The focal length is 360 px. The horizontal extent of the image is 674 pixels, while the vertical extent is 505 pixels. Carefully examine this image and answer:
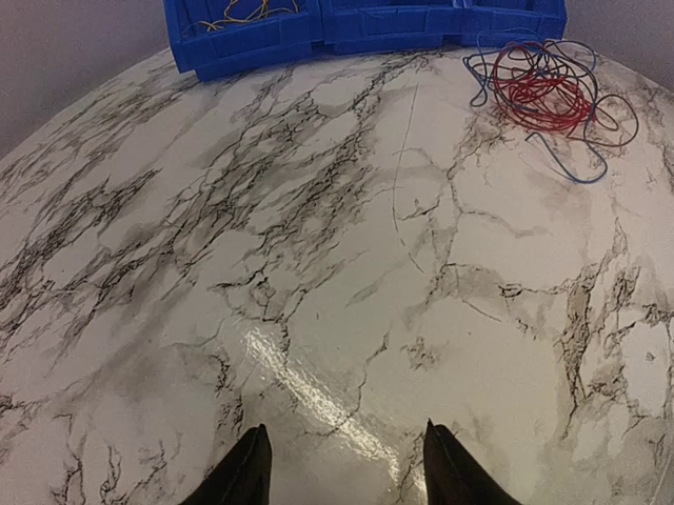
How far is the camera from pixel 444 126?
0.257 meters

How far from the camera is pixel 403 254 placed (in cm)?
19.1

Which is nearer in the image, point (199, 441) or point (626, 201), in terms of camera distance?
point (199, 441)

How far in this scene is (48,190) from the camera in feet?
0.858

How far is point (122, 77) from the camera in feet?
1.320

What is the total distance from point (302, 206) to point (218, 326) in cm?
8.9

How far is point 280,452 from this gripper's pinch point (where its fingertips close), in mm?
59

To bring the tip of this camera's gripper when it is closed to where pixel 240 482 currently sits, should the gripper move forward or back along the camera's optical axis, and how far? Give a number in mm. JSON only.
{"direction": "back", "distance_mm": 26}

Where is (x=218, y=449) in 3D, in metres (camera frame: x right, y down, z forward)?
(-0.056, 0.085, 0.137)

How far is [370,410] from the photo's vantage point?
14.5cm

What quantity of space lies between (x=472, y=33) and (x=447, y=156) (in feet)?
0.704

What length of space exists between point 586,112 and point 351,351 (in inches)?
12.39

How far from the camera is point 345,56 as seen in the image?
0.346m

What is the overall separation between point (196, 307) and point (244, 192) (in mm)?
87

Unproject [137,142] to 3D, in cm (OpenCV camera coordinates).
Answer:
(-19.4, -11.0, 28.4)

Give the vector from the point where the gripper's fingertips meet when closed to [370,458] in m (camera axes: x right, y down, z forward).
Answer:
(0.010, 0.030, 0.040)

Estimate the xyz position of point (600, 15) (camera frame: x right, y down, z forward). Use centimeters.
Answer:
(40.3, -38.3, 36.3)

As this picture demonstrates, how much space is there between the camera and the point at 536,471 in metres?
0.120

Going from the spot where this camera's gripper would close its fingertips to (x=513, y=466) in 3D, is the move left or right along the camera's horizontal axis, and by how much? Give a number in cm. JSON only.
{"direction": "right", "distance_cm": 7.2}

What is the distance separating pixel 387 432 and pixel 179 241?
164mm

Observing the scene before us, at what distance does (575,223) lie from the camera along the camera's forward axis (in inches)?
7.68

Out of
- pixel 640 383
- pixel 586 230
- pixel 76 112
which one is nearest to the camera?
pixel 640 383

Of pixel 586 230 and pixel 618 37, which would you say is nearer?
pixel 586 230

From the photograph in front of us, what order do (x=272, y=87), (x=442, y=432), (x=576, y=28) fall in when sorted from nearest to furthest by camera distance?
(x=442, y=432)
(x=272, y=87)
(x=576, y=28)

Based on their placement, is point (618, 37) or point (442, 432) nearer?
point (442, 432)

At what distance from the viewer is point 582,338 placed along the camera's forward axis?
153 mm

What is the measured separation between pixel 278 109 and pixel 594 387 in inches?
11.91
